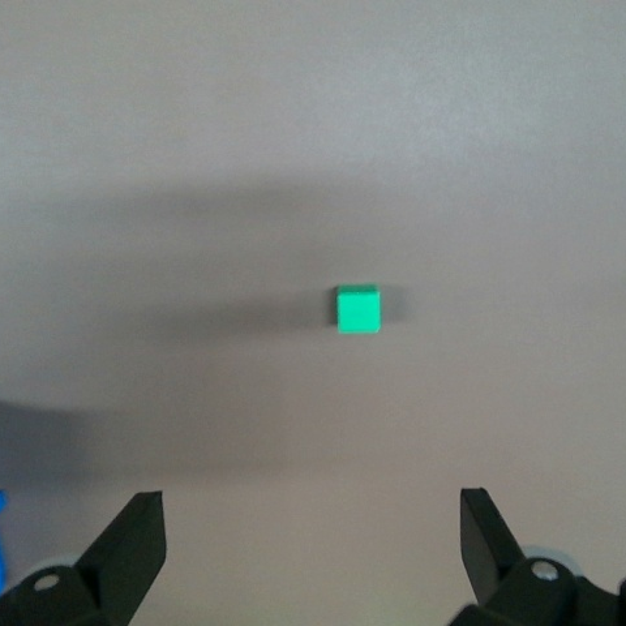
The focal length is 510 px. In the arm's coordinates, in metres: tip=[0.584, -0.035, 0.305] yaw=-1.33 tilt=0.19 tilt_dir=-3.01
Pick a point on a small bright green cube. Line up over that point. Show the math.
Small bright green cube: at (359, 300)
Going straight down, the gripper lands at: (337, 277)
Offset right in the image ~ 0.019 m
Offset up in the image ~ -0.017 m
Image right, in the arm's axes = (cos(yaw), sin(yaw)) = (cos(-1.33), sin(-1.33)) = (0.238, -0.971)
Image up, in the arm's axes = (-sin(yaw), cos(yaw)) = (0.971, 0.238)
Move = offset right * image right + offset up * image up = 0.019 * (0.238, -0.971) + (-0.017) * (0.971, 0.238) = (-0.012, -0.022) m
New position = tip + move = (0.584, -0.035) + (-0.012, -0.022) = (0.572, -0.057) m
Distance to move = sqrt((-0.012)**2 + (-0.022)**2) = 0.025 m
Lined up before the move (within 0.02 m)? 0.025 >= 0.02, so no
